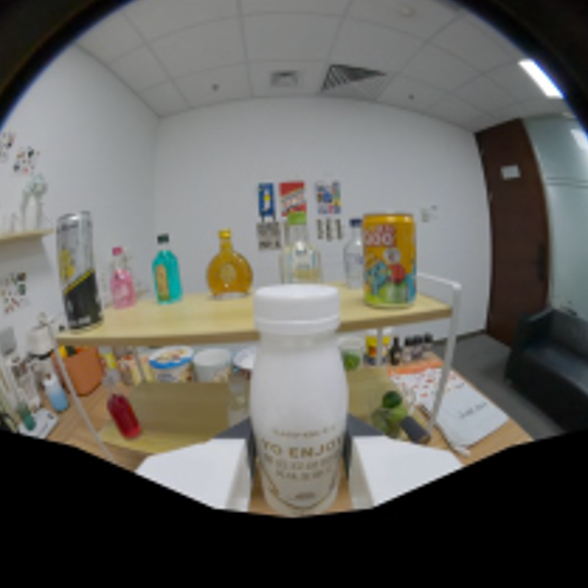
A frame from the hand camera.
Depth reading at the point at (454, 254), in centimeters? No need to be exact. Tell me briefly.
Looks like 216 cm.
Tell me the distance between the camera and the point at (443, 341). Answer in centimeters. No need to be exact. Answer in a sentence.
The camera is 235 cm from the point at (443, 341).
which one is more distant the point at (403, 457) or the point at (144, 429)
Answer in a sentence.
The point at (144, 429) is farther.
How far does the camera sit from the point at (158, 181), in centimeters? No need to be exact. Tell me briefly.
180 cm or so.
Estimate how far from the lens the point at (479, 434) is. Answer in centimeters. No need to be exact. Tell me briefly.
Maybe 33 cm.
